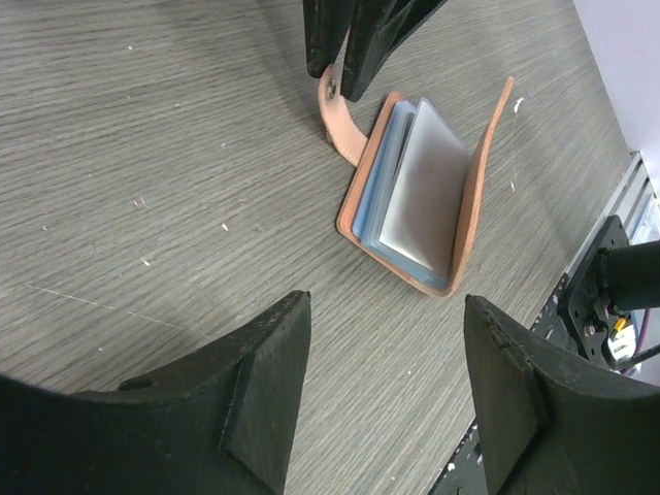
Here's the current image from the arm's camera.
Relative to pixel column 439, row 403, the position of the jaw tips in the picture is higher.
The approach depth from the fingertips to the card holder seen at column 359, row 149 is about 0.12 m.
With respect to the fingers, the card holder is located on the left.
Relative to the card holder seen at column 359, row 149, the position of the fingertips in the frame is lower.
